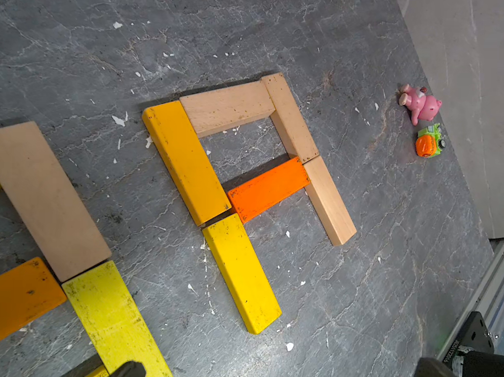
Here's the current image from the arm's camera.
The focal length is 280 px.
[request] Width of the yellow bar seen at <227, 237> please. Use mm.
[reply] 31mm
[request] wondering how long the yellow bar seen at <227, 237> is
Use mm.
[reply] 89mm
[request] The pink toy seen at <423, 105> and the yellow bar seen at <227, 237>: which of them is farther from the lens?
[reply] The pink toy
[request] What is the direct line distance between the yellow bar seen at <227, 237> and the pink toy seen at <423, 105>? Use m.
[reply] 0.38m
